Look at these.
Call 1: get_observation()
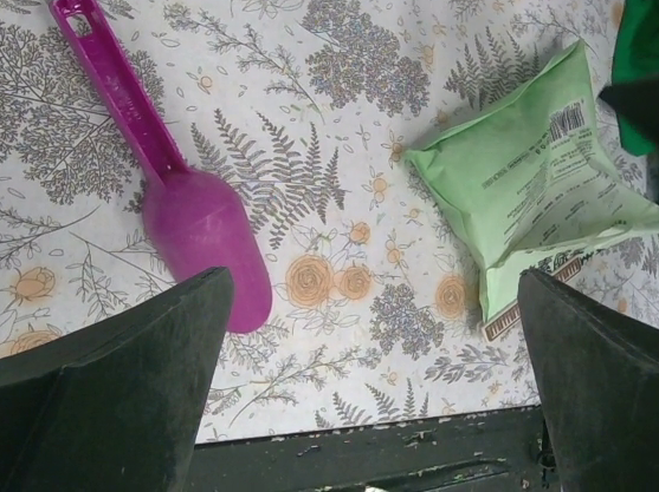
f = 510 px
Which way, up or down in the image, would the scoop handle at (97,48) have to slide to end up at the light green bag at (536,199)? Down.
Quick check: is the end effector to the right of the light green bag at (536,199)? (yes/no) No.
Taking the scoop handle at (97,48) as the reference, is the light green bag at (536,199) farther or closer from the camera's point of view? Farther.
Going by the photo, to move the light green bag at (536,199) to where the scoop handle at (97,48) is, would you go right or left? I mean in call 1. Left.
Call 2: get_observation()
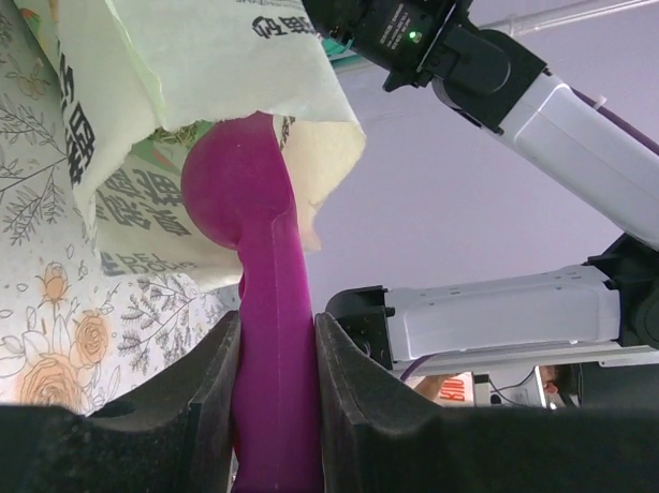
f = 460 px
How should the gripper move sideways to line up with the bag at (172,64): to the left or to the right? Left.
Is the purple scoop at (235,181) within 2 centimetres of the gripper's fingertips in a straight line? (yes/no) No.
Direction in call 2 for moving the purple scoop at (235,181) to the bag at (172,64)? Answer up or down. Up.
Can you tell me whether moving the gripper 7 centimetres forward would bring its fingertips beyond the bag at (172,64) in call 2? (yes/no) Yes.
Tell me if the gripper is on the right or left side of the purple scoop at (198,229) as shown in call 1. Right.
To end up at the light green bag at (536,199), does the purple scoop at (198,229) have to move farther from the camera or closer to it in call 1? Farther.
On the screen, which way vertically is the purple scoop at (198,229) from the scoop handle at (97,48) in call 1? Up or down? Down.
